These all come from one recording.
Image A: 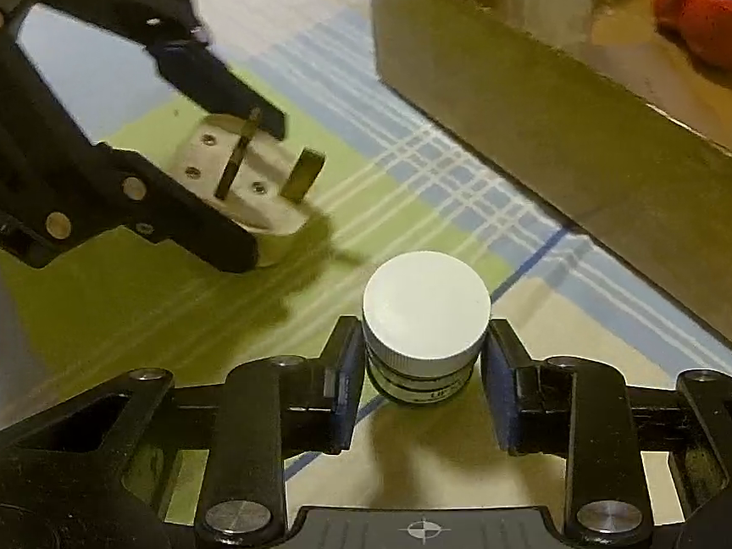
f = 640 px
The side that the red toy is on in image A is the right.
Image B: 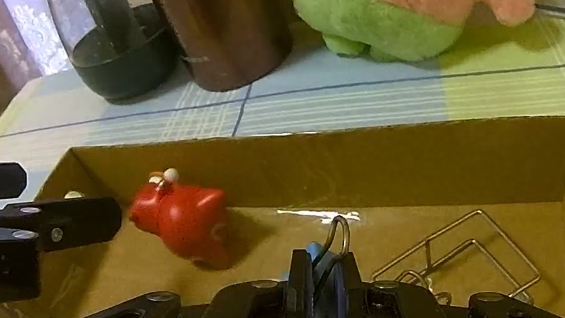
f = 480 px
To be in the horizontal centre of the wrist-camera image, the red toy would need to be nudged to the right.
